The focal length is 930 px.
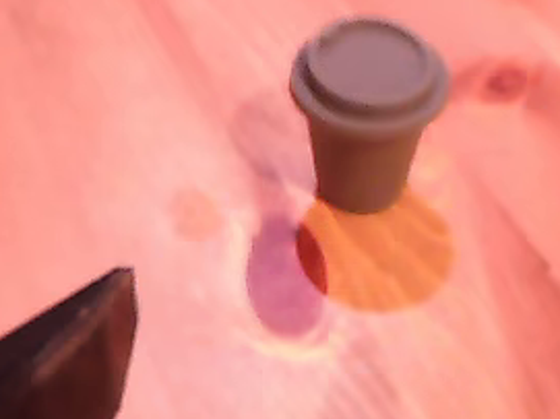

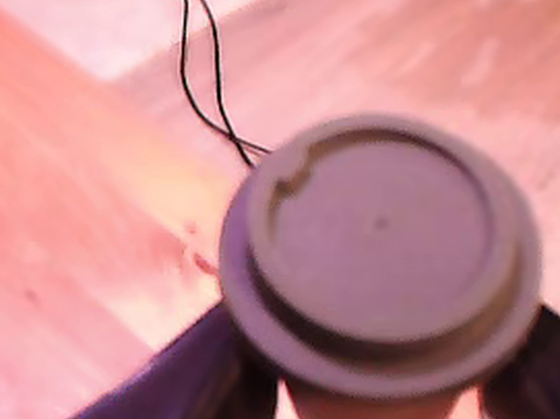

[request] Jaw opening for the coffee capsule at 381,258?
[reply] 35mm
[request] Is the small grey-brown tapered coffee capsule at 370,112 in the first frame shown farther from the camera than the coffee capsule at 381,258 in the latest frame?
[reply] yep
